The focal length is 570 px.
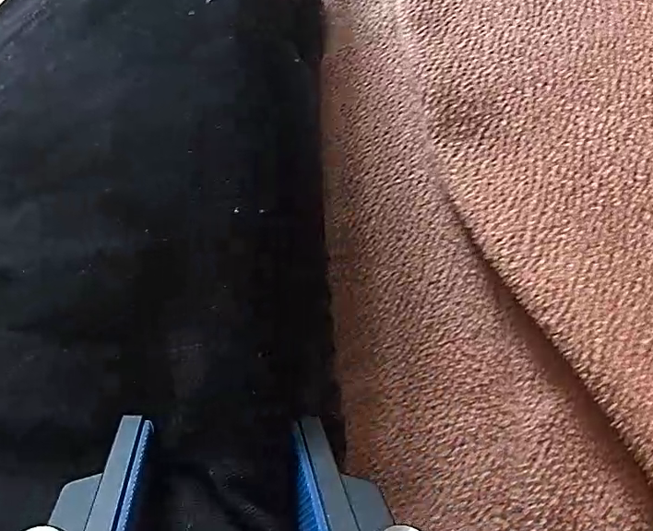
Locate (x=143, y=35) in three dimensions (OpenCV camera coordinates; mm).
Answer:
(-47, -63, 143)

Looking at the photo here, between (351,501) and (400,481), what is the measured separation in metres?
0.037

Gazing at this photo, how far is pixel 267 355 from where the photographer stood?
0.121 meters

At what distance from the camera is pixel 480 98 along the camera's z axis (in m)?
0.134

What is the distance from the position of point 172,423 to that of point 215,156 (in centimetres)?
6.0

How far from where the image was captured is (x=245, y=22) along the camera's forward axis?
13.6 centimetres

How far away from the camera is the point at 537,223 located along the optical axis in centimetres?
11.8

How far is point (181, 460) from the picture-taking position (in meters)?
0.112

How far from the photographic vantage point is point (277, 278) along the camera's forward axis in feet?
0.418

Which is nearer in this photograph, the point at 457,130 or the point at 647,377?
the point at 647,377

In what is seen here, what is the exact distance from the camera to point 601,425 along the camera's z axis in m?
0.102

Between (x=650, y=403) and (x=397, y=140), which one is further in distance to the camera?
(x=397, y=140)

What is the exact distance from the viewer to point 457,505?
11.6 centimetres

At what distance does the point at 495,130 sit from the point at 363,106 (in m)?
0.043

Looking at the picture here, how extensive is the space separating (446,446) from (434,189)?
0.059 m

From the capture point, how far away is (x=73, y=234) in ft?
0.425

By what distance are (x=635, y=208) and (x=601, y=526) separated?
62 mm

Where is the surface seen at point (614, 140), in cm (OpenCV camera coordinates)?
(6.3, -2.7, 11.3)

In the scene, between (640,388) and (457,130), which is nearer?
(640,388)

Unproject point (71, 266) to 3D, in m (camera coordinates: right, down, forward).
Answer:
(-0.058, 0.000, 0.125)

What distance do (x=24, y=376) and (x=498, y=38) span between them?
14.3 cm
